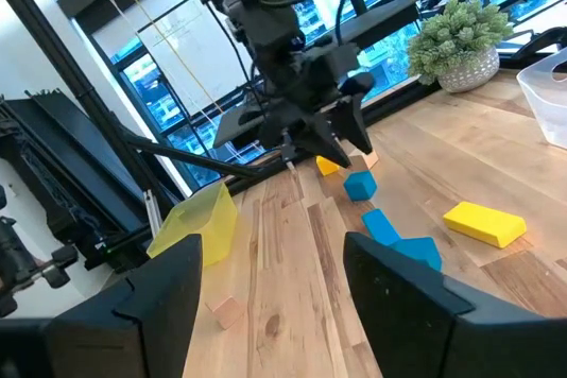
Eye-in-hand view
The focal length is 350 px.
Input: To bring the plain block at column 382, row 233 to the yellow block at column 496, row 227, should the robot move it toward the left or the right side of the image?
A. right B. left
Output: A
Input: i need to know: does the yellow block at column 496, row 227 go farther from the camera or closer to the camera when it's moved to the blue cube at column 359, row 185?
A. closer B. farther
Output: B
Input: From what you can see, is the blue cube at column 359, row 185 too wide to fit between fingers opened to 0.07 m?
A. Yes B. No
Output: B
